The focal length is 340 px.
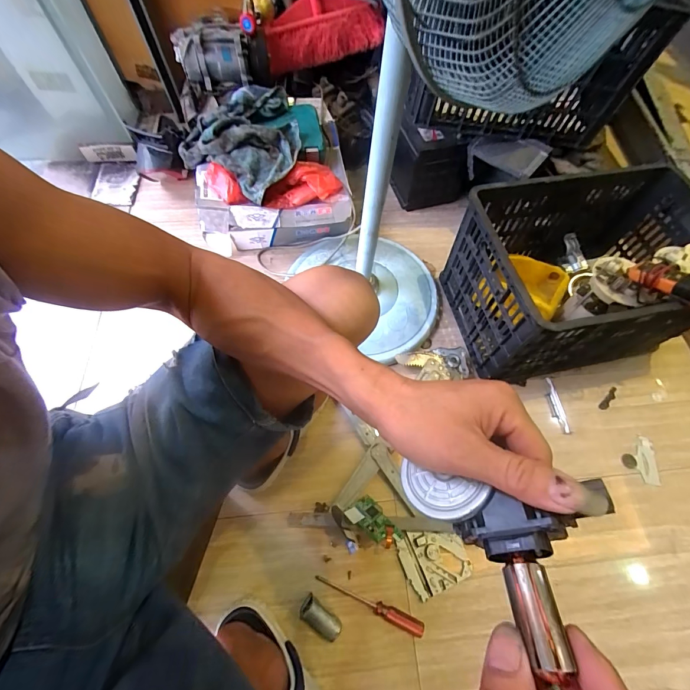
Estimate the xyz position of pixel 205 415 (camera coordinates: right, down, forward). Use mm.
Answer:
(-144, 73, 361)

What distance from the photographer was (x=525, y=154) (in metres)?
0.763

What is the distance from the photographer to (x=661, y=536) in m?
0.642

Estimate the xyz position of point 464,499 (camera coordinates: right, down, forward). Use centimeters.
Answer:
(7.3, 9.4, 21.0)

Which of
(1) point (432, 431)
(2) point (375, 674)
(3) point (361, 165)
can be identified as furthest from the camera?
(3) point (361, 165)

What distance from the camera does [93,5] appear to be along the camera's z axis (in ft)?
2.624

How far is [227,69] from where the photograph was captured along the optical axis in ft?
2.593

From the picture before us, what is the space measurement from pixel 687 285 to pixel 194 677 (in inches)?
32.97

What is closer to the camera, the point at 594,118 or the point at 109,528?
the point at 109,528

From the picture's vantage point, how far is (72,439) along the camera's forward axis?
0.369 metres

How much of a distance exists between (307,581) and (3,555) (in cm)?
46.0

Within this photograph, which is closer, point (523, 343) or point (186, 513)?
point (186, 513)

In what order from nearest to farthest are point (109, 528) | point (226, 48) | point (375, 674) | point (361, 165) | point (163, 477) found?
point (109, 528) → point (163, 477) → point (375, 674) → point (226, 48) → point (361, 165)

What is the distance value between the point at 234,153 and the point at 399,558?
90.3 centimetres

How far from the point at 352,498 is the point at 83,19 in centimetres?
125.4

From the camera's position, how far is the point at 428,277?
0.863 m

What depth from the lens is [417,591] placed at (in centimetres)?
60.4

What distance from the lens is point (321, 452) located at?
0.705 m

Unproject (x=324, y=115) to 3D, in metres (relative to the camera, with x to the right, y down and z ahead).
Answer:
(-0.055, -0.622, 0.917)

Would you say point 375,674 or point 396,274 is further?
point 396,274

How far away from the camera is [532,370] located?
0.740 meters

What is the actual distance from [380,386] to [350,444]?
50.1cm

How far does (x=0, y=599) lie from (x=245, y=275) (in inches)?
12.68
